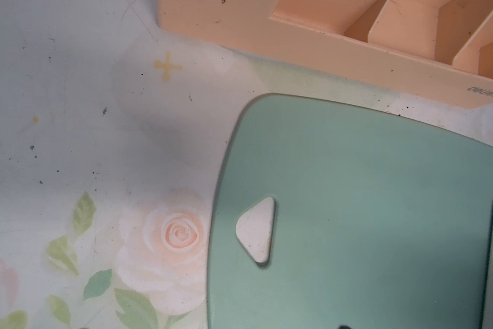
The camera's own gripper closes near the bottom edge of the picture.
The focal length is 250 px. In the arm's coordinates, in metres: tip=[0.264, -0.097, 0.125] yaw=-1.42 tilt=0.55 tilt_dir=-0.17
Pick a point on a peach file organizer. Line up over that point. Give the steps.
Peach file organizer: pixel (450, 28)
Going straight down, the gripper lands at: (190, 252)
Offset right in the image ~ 0.220 m
Offset up in the image ~ 0.179 m
Image right, in the arm's axes = (cos(yaw), sin(yaw)) = (cos(-1.42), sin(-1.42)) = (0.150, -0.989)
Image up, in the arm's axes = (-sin(yaw), cos(yaw)) = (0.989, 0.150)
Move = offset right * image right + offset up * image up = 0.220 * (0.150, -0.989) + 0.179 * (0.989, 0.150) = (0.210, -0.191) m
New position = tip + move = (0.264, -0.097) + (0.210, -0.191) = (0.474, -0.288) m
Length of the move = sqrt(0.210**2 + (-0.191)**2) = 0.284 m
Lined up already (within 0.02 m)? 0.284 >= 0.02, so no
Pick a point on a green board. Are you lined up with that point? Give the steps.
Green board: pixel (384, 188)
Going straight down, the gripper lands at: (190, 252)
Offset right in the image ~ 0.189 m
Offset up in the image ~ 0.050 m
Image right, in the arm's axes = (cos(yaw), sin(yaw)) = (cos(-1.42), sin(-1.42)) = (0.150, -0.989)
Image up, in the arm's axes = (-sin(yaw), cos(yaw)) = (0.989, 0.150)
Move = offset right * image right + offset up * image up = 0.189 * (0.150, -0.989) + 0.050 * (0.989, 0.150) = (0.078, -0.179) m
New position = tip + move = (0.264, -0.097) + (0.078, -0.179) = (0.342, -0.276) m
Length of the move = sqrt(0.078**2 + (-0.179)**2) = 0.195 m
Lined up (within 0.02 m)? 0.195 >= 0.02, so no
